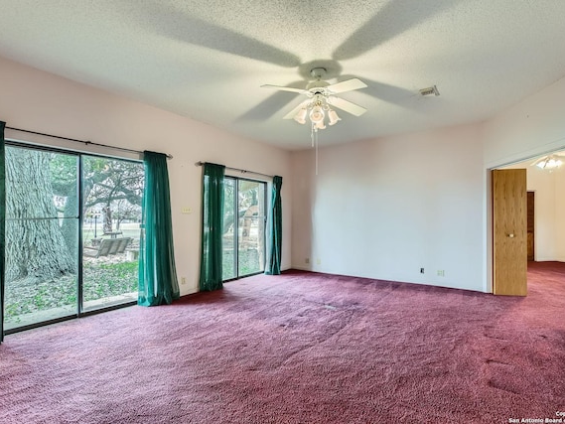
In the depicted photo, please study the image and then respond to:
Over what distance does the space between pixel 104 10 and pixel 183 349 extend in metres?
2.96

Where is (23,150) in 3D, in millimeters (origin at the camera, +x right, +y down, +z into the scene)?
(-2851, -677, 3356)

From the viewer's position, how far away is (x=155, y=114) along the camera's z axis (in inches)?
177

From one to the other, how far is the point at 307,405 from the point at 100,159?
3.78 m

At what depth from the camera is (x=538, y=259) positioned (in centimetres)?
822

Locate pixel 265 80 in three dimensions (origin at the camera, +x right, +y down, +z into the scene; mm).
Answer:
(-195, -1516, 3524)

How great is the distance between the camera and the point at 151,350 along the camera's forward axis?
293 cm

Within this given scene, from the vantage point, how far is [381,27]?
2.49 metres

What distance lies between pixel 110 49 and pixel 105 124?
1310mm

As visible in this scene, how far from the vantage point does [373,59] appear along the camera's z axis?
3002 mm

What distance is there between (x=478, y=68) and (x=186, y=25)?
2.94 meters

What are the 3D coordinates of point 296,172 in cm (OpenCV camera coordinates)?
(33, -95, 726)

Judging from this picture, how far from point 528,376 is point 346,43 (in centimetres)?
316

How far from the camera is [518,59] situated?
3029mm

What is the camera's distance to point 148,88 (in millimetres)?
3786

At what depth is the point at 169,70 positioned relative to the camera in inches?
129

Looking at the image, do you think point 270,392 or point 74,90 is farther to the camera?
point 74,90

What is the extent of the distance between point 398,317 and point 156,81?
4.11 metres

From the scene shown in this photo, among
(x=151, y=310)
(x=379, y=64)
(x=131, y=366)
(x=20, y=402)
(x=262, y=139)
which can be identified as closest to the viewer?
(x=20, y=402)

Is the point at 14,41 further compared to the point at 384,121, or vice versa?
the point at 384,121

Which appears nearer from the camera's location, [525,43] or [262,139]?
[525,43]

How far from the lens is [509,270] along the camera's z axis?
4.87 m

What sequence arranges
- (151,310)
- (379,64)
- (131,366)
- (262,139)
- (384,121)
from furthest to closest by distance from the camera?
(262,139)
(384,121)
(151,310)
(379,64)
(131,366)
